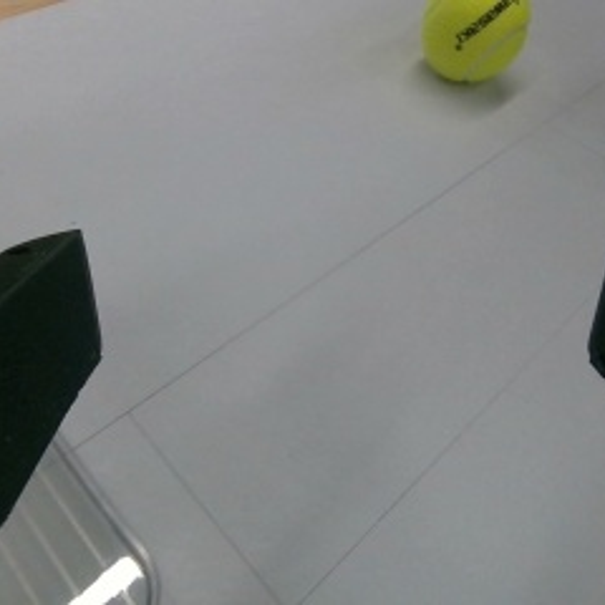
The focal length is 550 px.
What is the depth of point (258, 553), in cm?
17.5
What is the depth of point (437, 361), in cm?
22.9
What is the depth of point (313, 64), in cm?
36.6
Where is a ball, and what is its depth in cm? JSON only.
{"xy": [477, 36], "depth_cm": 32.3}
